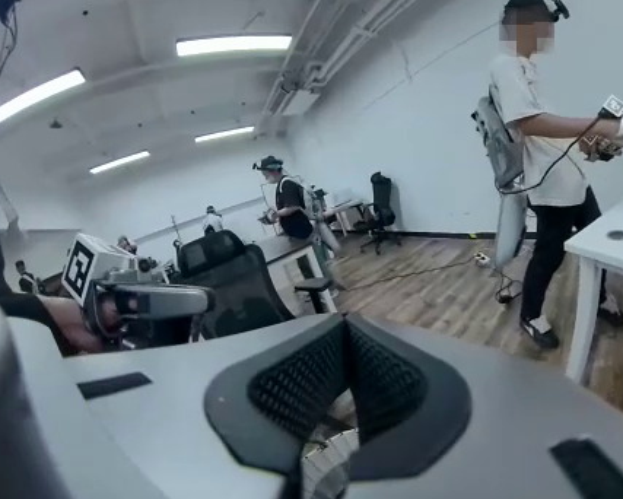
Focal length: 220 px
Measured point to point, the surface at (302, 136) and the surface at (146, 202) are 404 cm apart.
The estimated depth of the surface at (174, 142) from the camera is 455 cm.
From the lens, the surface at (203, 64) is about 246 cm away.
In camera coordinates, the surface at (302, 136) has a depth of 486 cm.
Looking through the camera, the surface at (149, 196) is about 467 cm away.
